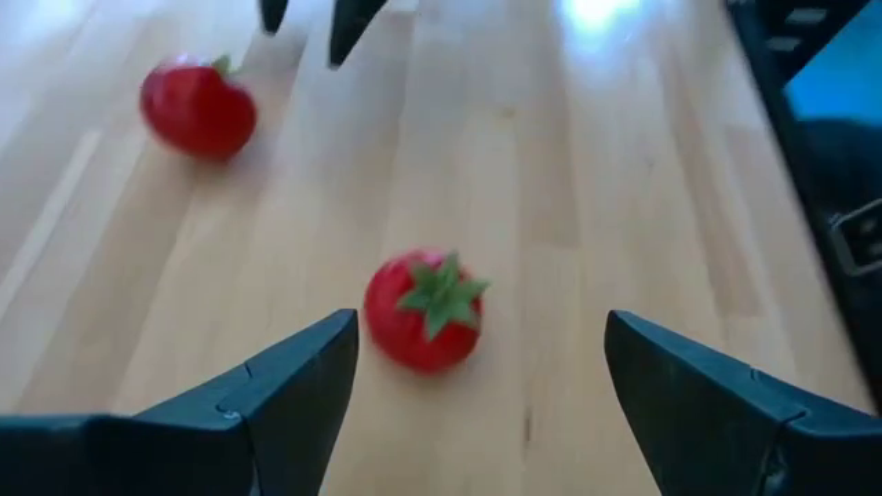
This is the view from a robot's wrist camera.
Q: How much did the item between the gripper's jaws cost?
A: Can't tell from the photo.
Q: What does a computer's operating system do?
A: It manages the computer's hardware and lets other programs run.
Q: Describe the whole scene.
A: Two red tomatoes with green tops sit on a light wooden surface, one near the middle and one toward the upper left. Dark gripper fingers reach in from the bottom, and two more dark tips show at the top. The right edge is dark and blurry, with a patch of blue.
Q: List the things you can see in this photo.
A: Two tomatoes, a wooden tabletop, dark gripper fingers, dark equipment at the edge.
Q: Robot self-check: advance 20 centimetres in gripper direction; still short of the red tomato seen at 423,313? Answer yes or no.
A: No.
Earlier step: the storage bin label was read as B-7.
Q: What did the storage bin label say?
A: B-7
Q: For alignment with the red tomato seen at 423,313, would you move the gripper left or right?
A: Left.
